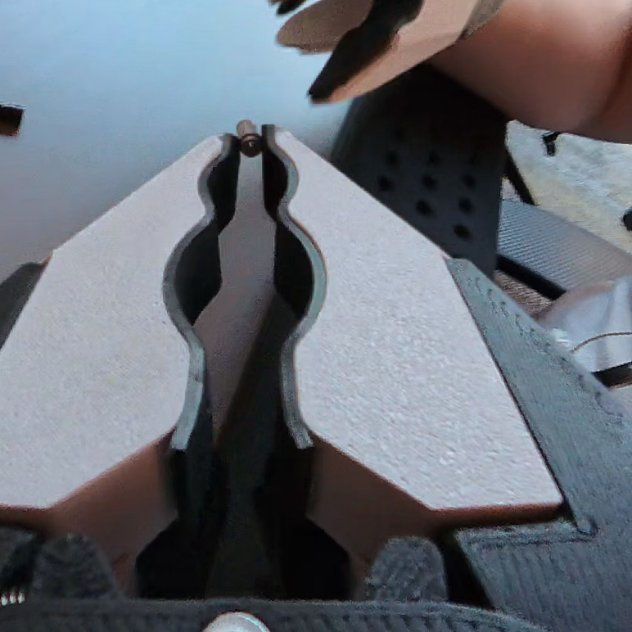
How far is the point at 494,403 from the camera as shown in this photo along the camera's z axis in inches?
3.14

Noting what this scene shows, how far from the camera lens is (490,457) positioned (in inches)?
2.94

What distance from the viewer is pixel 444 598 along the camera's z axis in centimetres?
6.5

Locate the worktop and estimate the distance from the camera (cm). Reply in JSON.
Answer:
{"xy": [65, 23], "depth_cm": 31.0}

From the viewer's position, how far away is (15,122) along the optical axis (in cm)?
27.1

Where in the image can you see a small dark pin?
[246, 129]

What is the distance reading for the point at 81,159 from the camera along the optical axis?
279 mm

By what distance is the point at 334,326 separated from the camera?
0.087 meters
